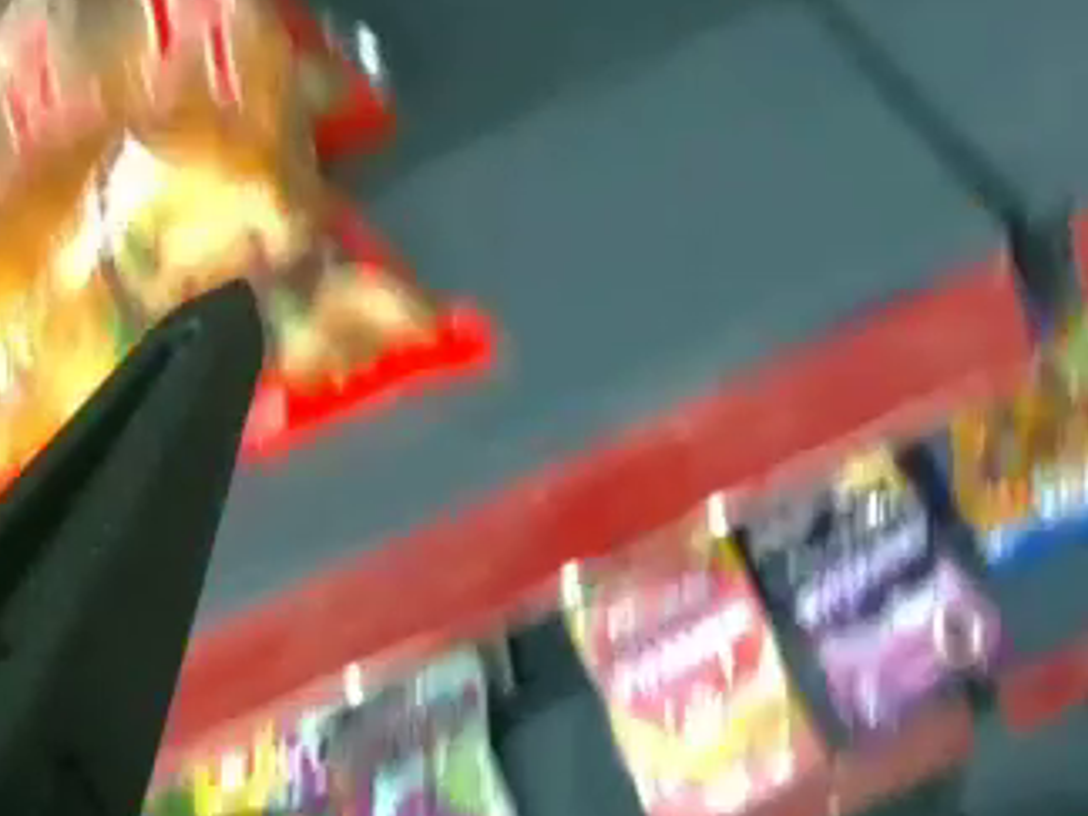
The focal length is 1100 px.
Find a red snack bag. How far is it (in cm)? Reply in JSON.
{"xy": [666, 626], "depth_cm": 67.8}
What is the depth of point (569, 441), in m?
0.316
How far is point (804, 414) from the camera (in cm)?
32.1
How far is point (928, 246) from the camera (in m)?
0.324
